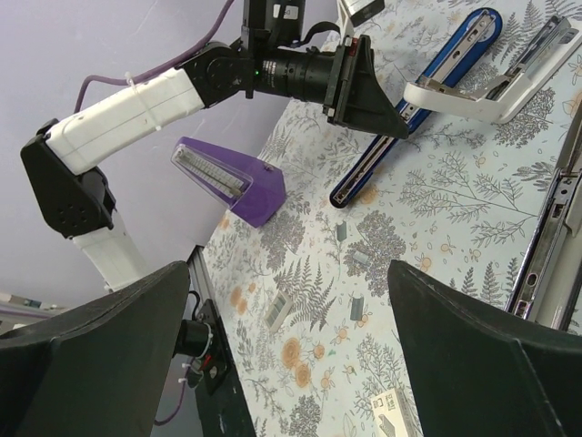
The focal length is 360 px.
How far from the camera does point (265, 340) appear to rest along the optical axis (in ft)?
1.787

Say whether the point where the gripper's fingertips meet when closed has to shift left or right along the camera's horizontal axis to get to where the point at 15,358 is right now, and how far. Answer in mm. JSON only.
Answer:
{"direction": "left", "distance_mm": 42}

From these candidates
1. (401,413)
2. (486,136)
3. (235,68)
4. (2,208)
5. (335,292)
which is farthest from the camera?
(2,208)

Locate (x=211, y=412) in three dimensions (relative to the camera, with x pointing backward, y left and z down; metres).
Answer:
(-0.590, 0.133, 0.316)

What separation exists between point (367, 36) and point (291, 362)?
1.340ft

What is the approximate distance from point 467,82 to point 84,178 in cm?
47.8

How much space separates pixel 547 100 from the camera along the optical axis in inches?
13.01

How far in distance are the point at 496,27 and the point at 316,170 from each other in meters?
0.315

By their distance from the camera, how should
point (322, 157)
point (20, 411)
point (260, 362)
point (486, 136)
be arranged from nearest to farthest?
point (20, 411) → point (486, 136) → point (260, 362) → point (322, 157)

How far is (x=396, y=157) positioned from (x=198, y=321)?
0.467 metres

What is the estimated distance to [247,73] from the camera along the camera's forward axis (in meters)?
0.412

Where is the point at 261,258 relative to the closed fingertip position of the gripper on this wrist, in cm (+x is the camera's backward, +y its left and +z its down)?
(-50.0, 5.3, 4.5)

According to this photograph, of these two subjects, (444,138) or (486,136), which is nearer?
(486,136)

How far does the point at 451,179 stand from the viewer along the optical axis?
383 mm

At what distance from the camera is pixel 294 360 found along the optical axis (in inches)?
18.74

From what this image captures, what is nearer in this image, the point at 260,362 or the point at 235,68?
the point at 235,68

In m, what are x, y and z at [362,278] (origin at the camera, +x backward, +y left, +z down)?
(-0.434, -0.086, 0.067)

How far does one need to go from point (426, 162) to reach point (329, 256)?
0.176 meters

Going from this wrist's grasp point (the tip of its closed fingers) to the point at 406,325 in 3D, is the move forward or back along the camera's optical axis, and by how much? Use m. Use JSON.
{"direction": "back", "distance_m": 0.024}

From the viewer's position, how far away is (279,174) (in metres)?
0.696

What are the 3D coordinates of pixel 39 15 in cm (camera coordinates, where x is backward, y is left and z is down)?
(-62.8, 44.7, -36.8)

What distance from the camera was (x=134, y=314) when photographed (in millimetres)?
97

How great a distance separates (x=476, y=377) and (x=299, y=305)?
0.442 m

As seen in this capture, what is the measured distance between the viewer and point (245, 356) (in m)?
0.573

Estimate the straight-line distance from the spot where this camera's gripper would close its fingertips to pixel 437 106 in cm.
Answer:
25.0

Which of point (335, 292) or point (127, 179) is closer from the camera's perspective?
point (335, 292)

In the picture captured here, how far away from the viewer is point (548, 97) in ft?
1.084
